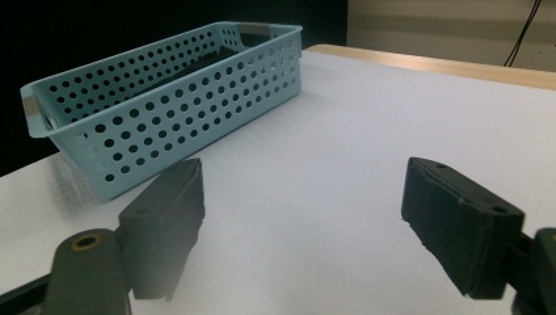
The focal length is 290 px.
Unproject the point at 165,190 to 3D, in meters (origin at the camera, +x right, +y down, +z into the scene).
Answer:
(-0.030, 0.009, 0.077)

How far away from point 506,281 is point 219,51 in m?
0.491

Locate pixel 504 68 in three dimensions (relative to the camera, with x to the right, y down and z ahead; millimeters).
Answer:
(317, -123, 395)

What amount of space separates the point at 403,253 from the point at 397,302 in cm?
3.2

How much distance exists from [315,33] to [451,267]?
1.209 meters

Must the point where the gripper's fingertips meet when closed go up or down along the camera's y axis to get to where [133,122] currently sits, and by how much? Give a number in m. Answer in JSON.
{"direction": "up", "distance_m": 0.037}

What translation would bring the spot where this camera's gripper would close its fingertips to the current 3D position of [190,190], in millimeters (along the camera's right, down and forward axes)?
(-35, 4, -26)

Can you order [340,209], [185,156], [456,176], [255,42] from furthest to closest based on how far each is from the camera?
[255,42] > [185,156] > [340,209] > [456,176]

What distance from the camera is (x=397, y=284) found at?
0.551 ft

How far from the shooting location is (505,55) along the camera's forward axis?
3.613 feet

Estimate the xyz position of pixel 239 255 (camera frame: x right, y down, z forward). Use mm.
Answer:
(-27, 70, 203)

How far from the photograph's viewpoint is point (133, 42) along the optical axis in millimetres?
816

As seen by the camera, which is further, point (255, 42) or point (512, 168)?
point (255, 42)

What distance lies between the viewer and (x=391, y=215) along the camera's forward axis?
207mm

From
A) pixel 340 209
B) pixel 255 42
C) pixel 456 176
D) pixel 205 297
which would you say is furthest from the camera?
pixel 255 42

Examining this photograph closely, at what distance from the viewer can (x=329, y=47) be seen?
589 mm

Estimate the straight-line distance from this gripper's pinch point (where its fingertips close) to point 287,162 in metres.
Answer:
0.165

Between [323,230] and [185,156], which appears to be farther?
[185,156]

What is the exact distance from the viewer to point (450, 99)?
0.316 metres

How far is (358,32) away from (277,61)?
1.300 metres

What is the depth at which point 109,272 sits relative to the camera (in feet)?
0.178

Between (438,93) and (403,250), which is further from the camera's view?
(438,93)

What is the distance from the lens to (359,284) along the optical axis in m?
0.172

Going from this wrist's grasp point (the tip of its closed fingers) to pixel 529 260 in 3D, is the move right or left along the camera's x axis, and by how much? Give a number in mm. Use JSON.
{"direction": "right", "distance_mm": 45}

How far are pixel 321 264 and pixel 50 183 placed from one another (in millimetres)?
313

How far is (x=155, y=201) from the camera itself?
0.072m
